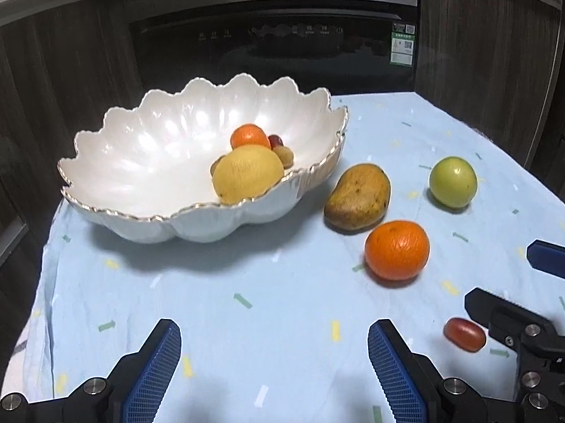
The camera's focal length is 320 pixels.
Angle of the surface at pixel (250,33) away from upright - 1°
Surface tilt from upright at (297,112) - 33°
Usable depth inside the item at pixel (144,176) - 6.3 cm
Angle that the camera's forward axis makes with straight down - 50°
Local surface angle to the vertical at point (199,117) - 45°
